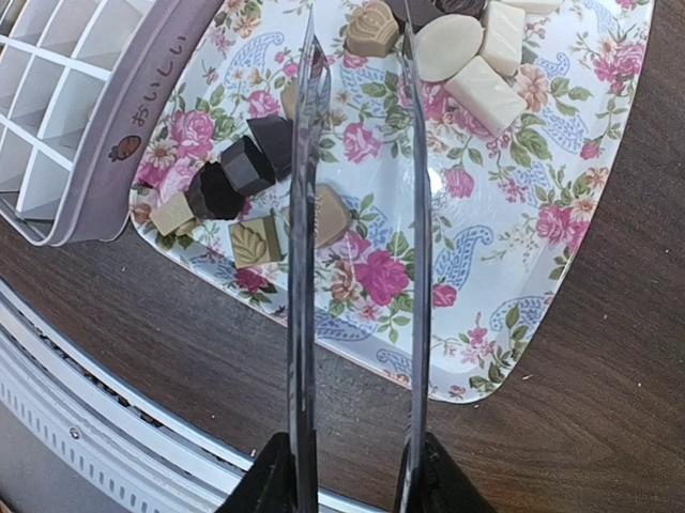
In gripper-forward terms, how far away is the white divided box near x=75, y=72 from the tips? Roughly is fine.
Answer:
10 centimeters
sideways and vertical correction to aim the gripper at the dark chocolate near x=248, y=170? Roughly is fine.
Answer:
4 centimeters to the left; 6 centimeters up
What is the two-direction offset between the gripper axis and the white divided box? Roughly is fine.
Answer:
14 centimeters to the left; 12 centimeters up
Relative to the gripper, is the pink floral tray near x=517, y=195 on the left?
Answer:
nope
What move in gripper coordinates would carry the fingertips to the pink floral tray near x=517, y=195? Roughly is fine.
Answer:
8 centimeters to the right; 5 centimeters up; 10 centimeters forward
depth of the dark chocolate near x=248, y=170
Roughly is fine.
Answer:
15 centimeters
